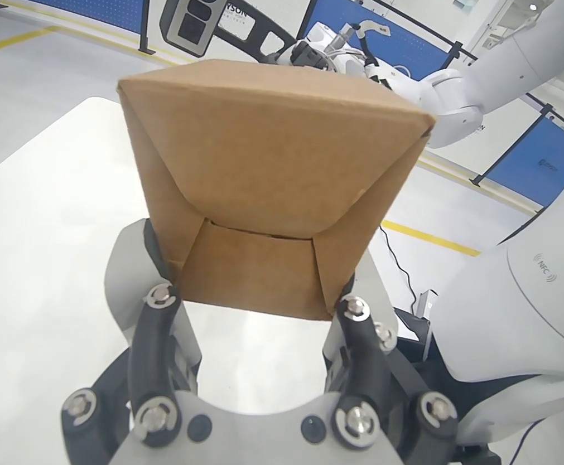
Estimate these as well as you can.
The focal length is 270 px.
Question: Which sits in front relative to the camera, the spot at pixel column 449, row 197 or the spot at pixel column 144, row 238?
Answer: The nearer one is the spot at pixel column 144, row 238.

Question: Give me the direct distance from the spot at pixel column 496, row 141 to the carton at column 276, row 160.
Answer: ~440 centimetres

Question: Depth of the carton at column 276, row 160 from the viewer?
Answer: About 7 centimetres.

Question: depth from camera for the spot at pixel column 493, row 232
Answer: I'd say 279 centimetres.

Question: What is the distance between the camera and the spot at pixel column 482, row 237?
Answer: 258 centimetres, roughly.

